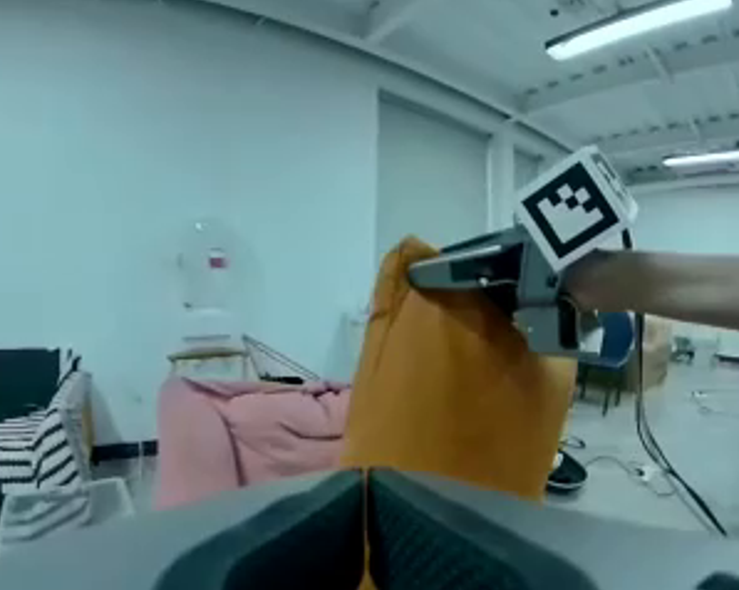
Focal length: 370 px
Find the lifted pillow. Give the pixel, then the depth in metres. (457, 380), 0.32 m
